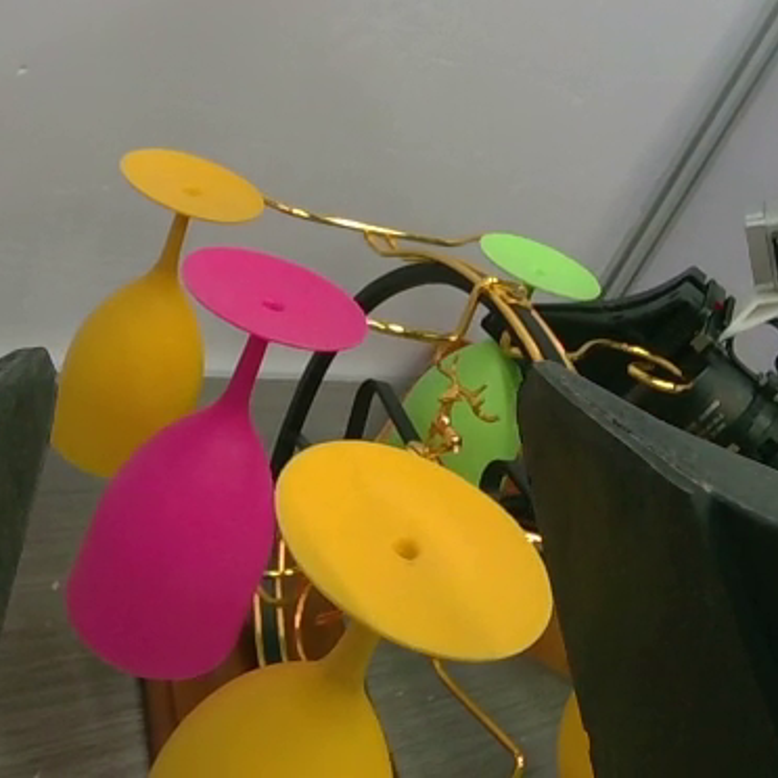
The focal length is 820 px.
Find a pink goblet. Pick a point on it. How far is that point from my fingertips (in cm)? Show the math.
Where the fingertips would meet: at (284, 373), depth ≈ 14.9 cm
Pink goblet: at (174, 557), depth ≈ 32.4 cm
Forward = object depth − fingertip depth = 32.4 − 14.9 = 17.5 cm
Right of the fingertips ≈ -4.6 cm
Down from the fingertips ≈ 9.3 cm
Total distance = √(forward² + right² + down²) = √(17.5² + (-4.6)² + 9.3²) = 20.3 cm
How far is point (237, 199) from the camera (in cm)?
42.3
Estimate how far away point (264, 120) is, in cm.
65.9
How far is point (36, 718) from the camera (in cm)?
41.3
